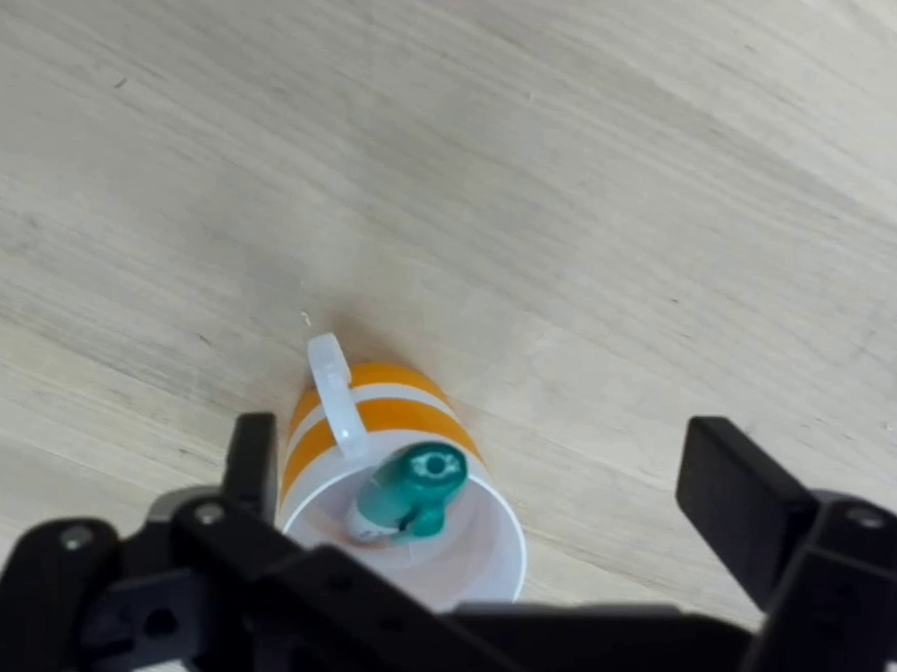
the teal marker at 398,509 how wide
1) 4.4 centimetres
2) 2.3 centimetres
2
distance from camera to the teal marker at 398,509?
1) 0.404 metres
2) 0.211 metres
2
